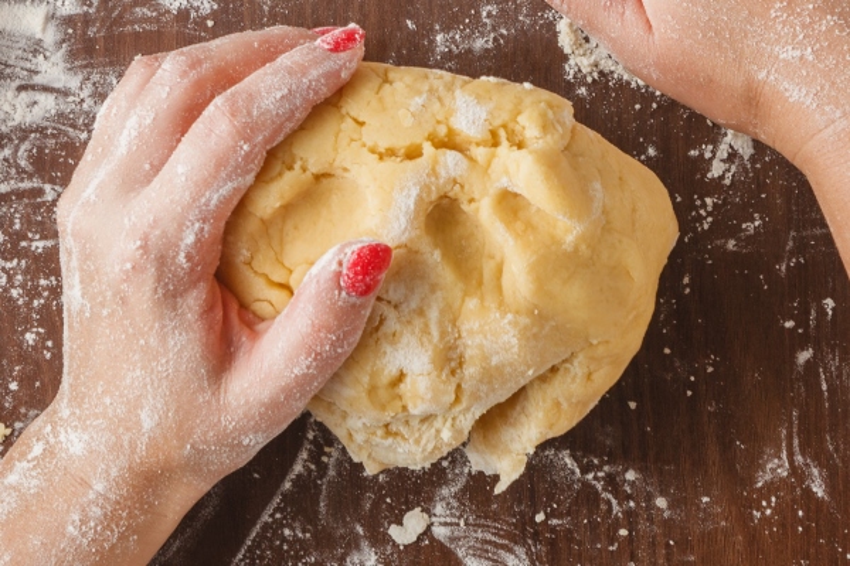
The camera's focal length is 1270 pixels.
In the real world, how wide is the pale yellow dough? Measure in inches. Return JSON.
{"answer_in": 4.6}
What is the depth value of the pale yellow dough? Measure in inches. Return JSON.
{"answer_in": 14.5}
